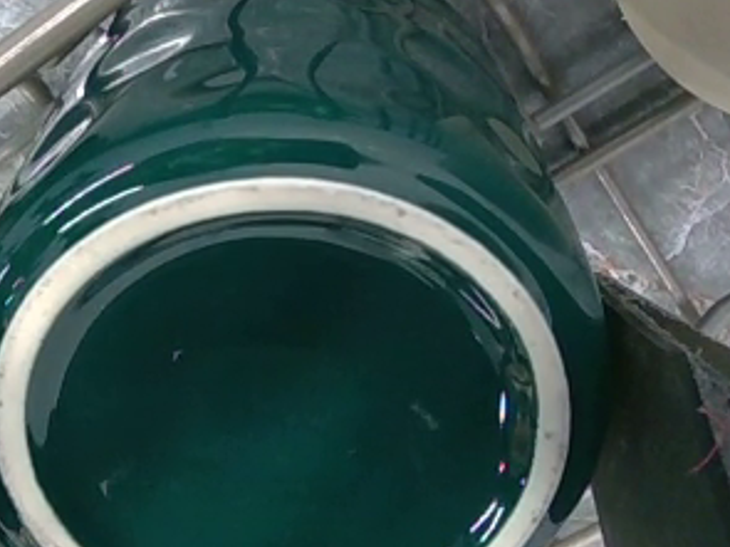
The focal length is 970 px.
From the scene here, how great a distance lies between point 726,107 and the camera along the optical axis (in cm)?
16.9

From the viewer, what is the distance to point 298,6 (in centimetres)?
13.1

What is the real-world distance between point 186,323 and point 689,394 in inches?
2.17

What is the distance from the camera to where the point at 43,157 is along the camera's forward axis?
0.113 m

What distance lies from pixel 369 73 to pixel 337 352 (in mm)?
33

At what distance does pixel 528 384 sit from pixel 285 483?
1.28 inches

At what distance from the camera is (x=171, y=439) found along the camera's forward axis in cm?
12.0

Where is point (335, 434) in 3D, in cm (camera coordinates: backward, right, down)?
(-12.1, -0.4, 1.9)

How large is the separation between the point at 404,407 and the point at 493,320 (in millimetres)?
16

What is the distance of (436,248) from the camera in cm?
10.6

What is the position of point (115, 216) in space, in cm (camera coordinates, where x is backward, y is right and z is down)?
(-10.2, -2.7, -0.6)

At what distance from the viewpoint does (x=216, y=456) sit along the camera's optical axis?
121mm

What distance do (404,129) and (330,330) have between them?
0.025 meters

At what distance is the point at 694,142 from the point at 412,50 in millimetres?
99

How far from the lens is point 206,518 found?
0.409 feet

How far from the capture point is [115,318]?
11.0 centimetres

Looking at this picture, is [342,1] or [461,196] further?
[342,1]

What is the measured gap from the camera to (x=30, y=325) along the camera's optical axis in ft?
0.351

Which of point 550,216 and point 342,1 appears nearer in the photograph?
point 550,216

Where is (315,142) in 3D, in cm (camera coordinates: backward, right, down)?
(-10.1, -0.5, -1.4)
